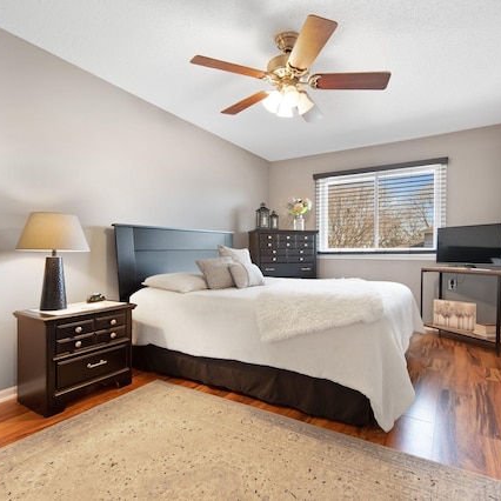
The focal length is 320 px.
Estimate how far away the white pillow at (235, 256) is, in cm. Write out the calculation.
Edge pixels: (218, 253), (250, 257)
Real size ≈ 34.2 cm
Apparent size = √((250 − 218)² + (257 − 253)²) = 32 px
Depth = focal length × real size / apparent size = 320 × 34.2 / 32 = 342.0 cm
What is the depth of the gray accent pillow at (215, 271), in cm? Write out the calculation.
Edge pixels: (195, 263), (230, 263)
Real size ≈ 32.6 cm
Apparent size = 230 − 195 = 35 px
Depth = focal length × real size / apparent size = 320 × 32.6 / 35 = 298.1 cm
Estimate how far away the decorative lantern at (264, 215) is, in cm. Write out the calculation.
Edge pixels: (262, 202), (262, 228)
Real size ≈ 39.0 cm
Apparent size = 228 − 202 = 26 px
Depth = focal length × real size / apparent size = 320 × 39.0 / 26 = 480.0 cm
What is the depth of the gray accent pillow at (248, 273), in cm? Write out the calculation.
Edge pixels: (231, 275), (262, 275)
Real size ≈ 30.2 cm
Apparent size = 262 − 231 = 31 px
Depth = focal length × real size / apparent size = 320 × 30.2 / 31 = 311.7 cm
